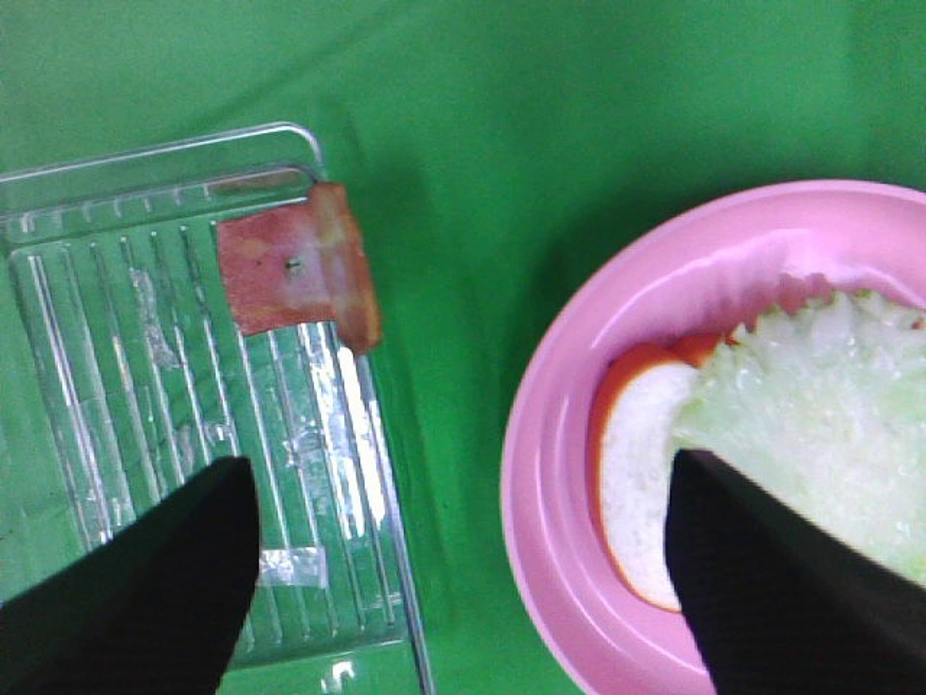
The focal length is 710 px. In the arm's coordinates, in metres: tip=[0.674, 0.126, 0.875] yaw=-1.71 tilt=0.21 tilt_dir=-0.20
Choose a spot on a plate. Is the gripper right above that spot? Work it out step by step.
Plate: pixel (754, 249)
Where the gripper would land: (447, 339)
Error right in the image ~ 0.105 m
Error up in the image ~ 0.037 m
Image right, in the arm's axes = (cos(yaw), sin(yaw)) = (cos(-1.71), sin(-1.71)) = (-0.139, -0.990)
Image up, in the arm's axes = (-sin(yaw), cos(yaw)) = (0.990, -0.139)
Move = error right * image right + error up * image up = 0.105 * (-0.139, -0.990) + 0.037 * (0.990, -0.139) = (0.022, -0.109) m
New position = tip + move = (0.674, 0.126) + (0.022, -0.109) = (0.696, 0.017) m
Length of the move = sqrt(0.022**2 + (-0.109)**2) = 0.111 m
Lined up (within 0.02 m)? 0.111 >= 0.02, so no
